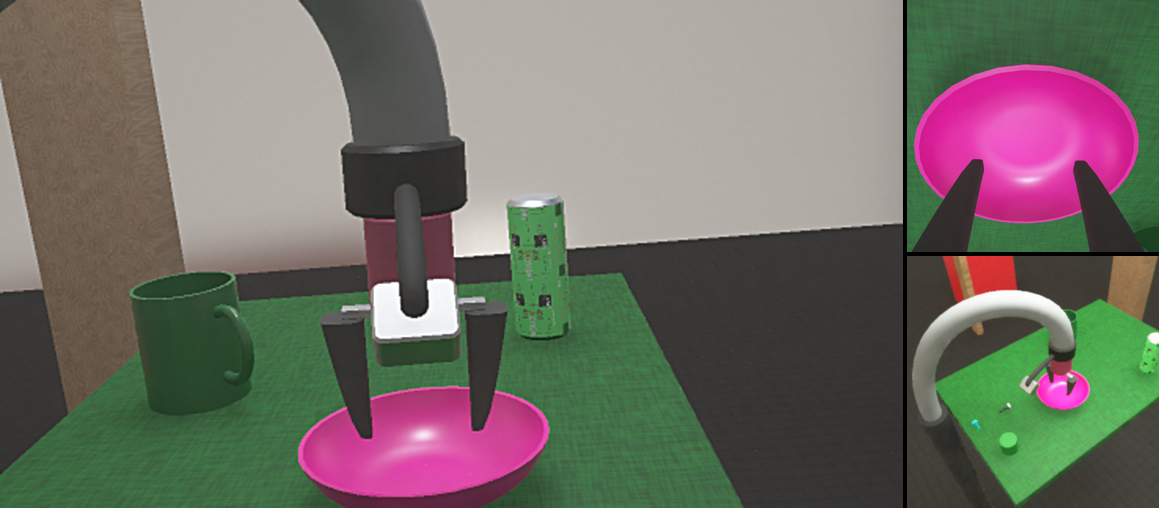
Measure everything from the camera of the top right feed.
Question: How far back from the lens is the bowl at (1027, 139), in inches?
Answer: About 7.3 in from the camera.

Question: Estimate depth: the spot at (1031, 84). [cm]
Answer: 14.6 cm or so.

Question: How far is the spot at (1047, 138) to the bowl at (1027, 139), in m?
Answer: Just about 0.018 m.

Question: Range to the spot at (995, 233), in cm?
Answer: It's 29.5 cm away.

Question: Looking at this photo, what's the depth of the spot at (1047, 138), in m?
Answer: It's about 0.186 m away.

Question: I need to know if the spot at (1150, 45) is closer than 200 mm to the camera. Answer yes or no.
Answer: yes

